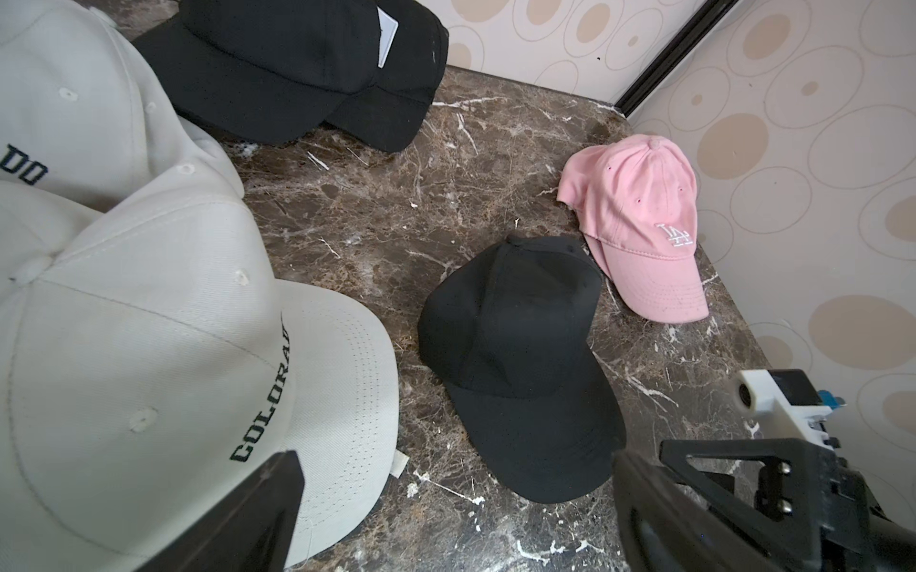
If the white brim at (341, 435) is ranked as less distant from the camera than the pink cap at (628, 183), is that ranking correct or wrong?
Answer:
correct
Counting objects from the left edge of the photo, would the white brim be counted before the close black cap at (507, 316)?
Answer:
yes
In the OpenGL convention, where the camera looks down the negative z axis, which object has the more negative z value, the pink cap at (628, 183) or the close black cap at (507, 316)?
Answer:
the pink cap
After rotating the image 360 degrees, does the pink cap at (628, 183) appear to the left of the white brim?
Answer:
no
